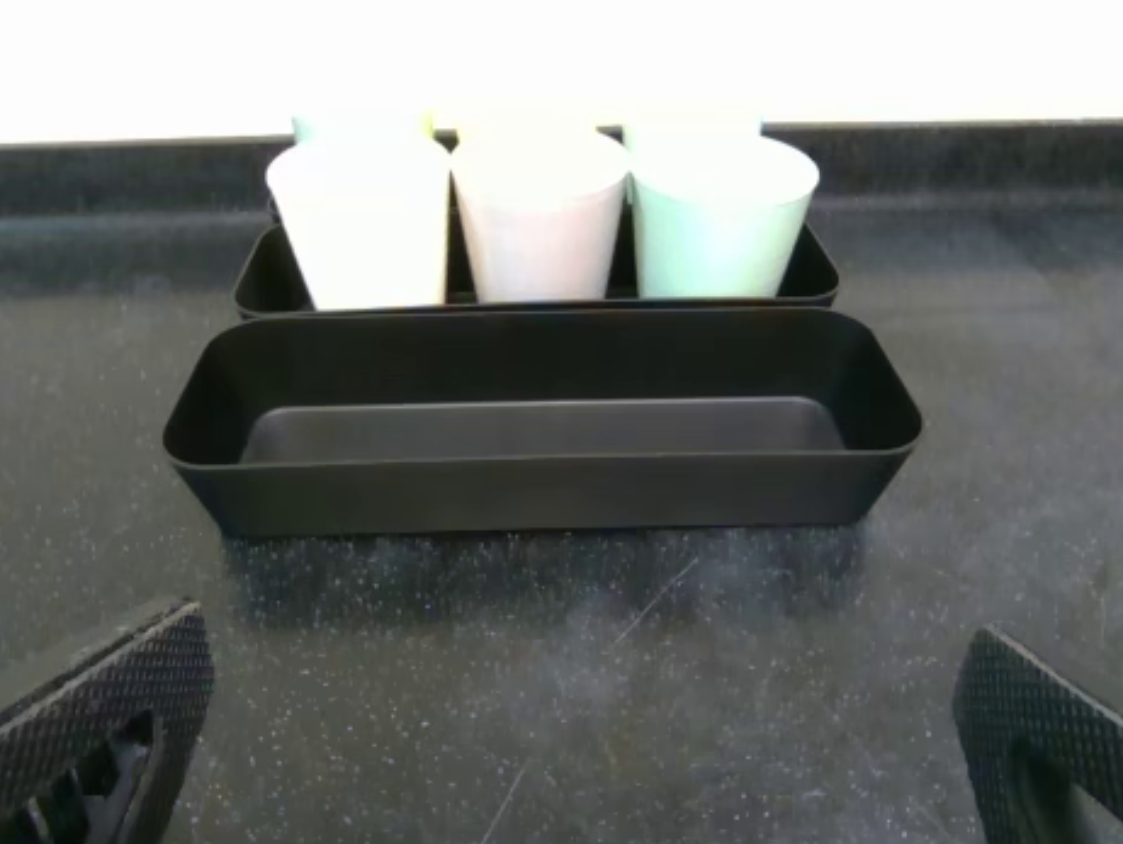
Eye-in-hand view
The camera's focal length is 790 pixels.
Input: With x increasing to the right across the image, is the x-coordinate of the green cup @ <735, 224> greater than that of the white cup @ <360, 193>?
Output: Yes.
Input: Trading the positions of the green cup @ <735, 224> and the white cup @ <360, 193>, which of them, the green cup @ <735, 224> or the white cup @ <360, 193>, moves to the left?
Output: The green cup.
Input: Pushing it toward the image centre, which direction does the black tray @ <368, 424> go: left or right?
Output: Right.
